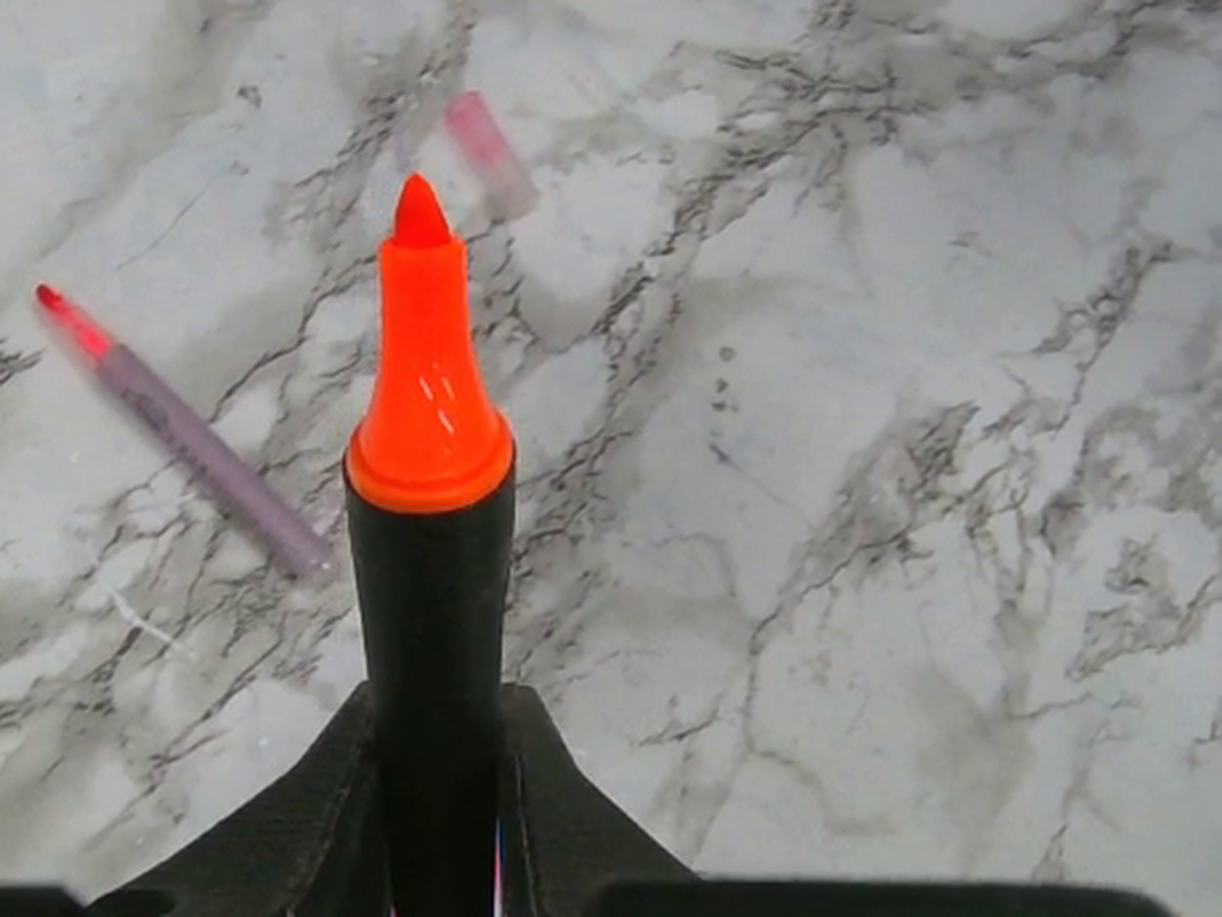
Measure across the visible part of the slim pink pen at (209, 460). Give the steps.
Physical span ≈ 10.3 cm
Edges: (36, 287), (318, 569)
Apparent span = √((318 − 36)² + (569 − 287)²) = 399 px
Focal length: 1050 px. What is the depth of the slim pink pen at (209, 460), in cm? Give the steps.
Depth = focal length × physical span ÷ apparent span = 1050 × 10.3 ÷ 399 = 27.1 cm
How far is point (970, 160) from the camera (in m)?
0.401
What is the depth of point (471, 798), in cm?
10.1
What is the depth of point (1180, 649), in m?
0.379
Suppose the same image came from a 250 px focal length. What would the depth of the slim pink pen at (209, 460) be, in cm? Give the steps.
Depth = focal length × physical span ÷ apparent span = 250 × 10.3 ÷ 399 = 6.5 cm
